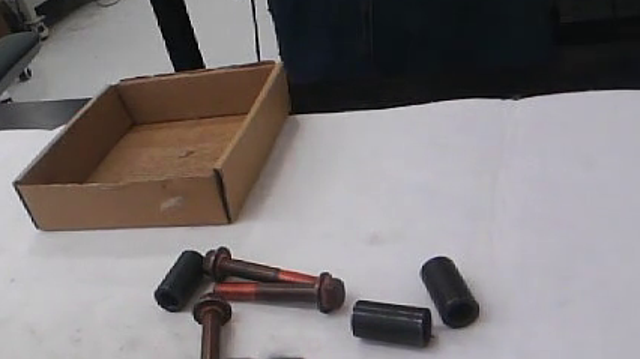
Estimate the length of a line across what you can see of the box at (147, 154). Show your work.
Physical size ≈ 17.5 cm
Edge pixels: (25, 170), (276, 139)
Size in the image = √((276 - 25)² + (170 - 139)²) = 253 px
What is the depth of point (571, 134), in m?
0.450
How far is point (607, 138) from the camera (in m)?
0.436
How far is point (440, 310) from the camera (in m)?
0.340
